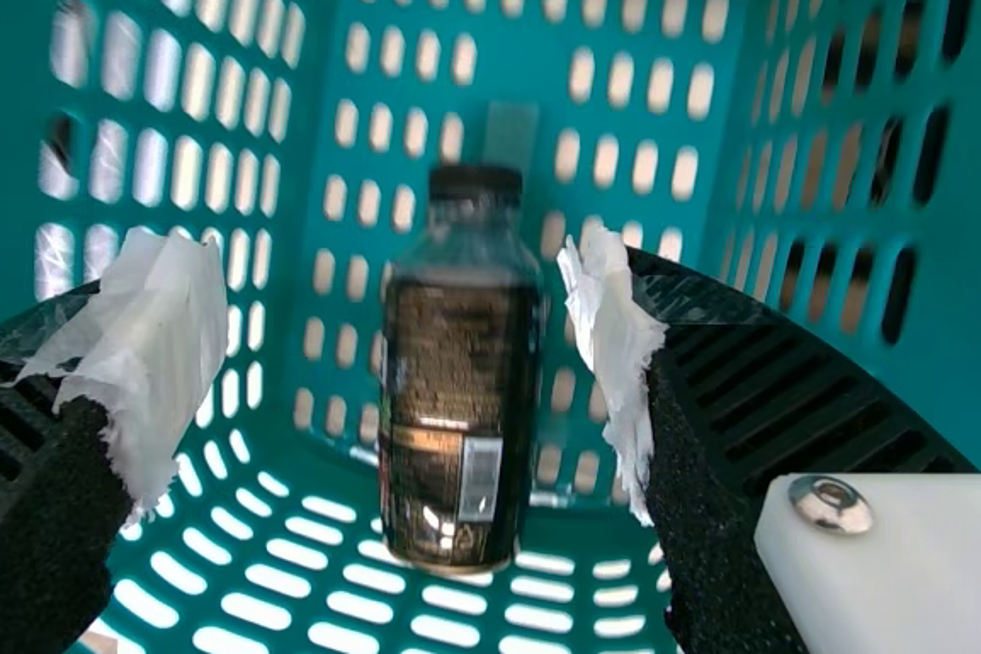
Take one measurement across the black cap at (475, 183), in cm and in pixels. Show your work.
Physical size: about 3.7 cm
Opposite edges: (429, 182), (521, 184)
Apparent size = sqrt((521 - 429)^2 + (184 - 182)^2) = 92 px
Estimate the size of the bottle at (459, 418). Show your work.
Physical size: about 16.2 cm
Opposite edges: (453, 572), (469, 164)
Apparent size = sqrt((469 - 453)^2 + (572 - 164)^2) = 408 px
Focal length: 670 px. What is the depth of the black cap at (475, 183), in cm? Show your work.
Depth = focal length * physical size / apparent size = 670 * 3.7 / 92 = 26.9 cm
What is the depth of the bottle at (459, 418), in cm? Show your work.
Depth = focal length * physical size / apparent size = 670 * 16.2 / 408 = 26.6 cm
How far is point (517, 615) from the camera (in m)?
0.260
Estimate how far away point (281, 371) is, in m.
0.337
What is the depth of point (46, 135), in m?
0.197
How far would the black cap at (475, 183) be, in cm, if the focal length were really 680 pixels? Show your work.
Depth = focal length * physical size / apparent size = 680 * 3.7 / 92 = 27.3 cm
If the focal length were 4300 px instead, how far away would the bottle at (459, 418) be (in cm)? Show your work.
Depth = focal length * physical size / apparent size = 4300 * 16.2 / 408 = 170.7 cm
